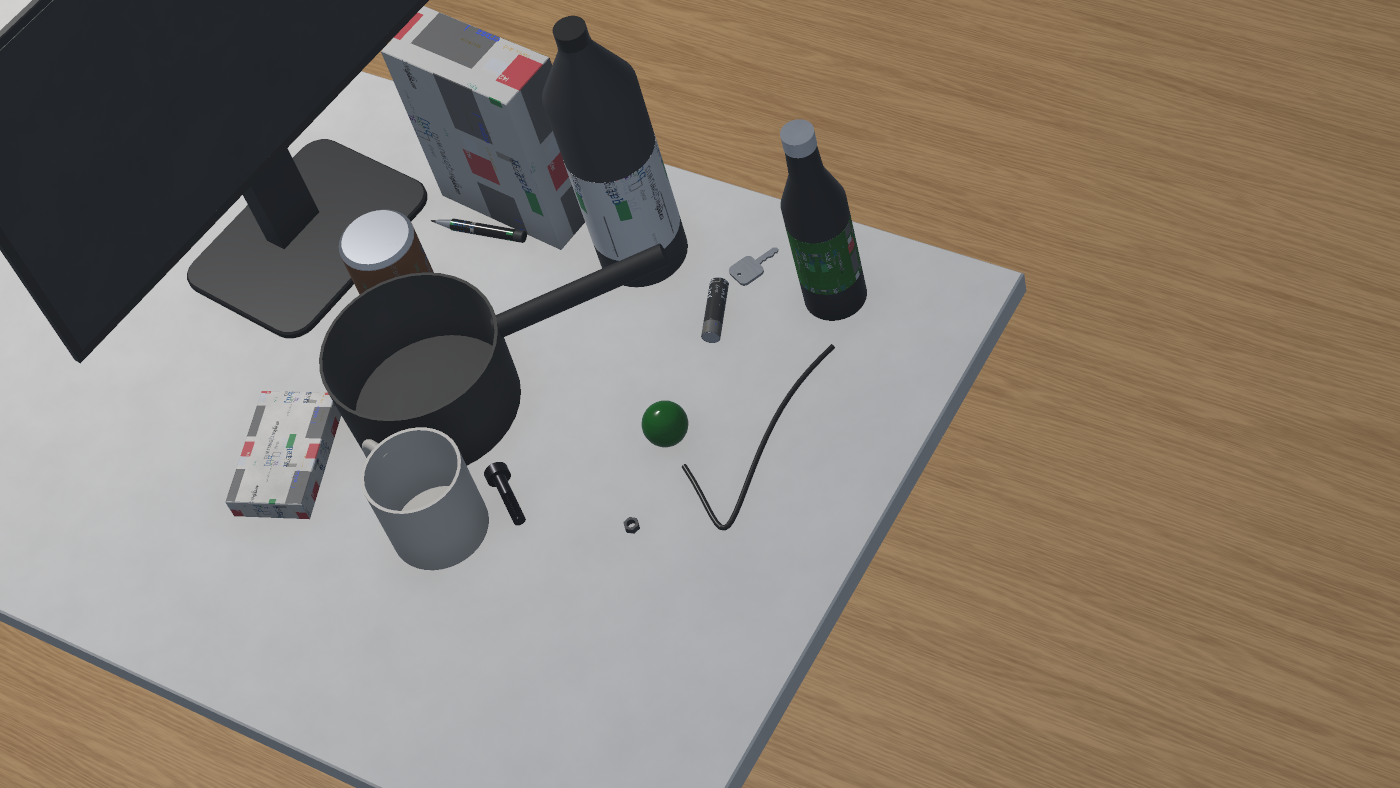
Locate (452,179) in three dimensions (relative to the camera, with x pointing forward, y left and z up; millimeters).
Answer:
(2351, 247, 214)

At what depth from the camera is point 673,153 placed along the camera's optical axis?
10.605 ft

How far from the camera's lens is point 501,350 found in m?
2.163

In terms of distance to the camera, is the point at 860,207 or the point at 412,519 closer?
the point at 412,519

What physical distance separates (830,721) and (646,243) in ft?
2.330

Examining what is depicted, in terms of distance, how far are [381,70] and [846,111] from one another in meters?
0.706

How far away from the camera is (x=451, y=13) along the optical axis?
3.481m

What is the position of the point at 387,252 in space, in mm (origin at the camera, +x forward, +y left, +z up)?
(2216, 294, 133)

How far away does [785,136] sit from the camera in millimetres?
2041

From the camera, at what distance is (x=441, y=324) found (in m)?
2.269

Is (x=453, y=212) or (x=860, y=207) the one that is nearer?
(x=453, y=212)

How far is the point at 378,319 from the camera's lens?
88.26 inches

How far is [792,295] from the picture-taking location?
7.331 feet

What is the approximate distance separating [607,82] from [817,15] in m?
1.302

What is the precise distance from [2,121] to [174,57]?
19.2cm

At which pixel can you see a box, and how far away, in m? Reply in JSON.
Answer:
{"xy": [484, 123], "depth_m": 2.211}

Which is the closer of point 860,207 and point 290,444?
point 290,444

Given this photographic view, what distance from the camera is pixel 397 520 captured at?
2.065 meters
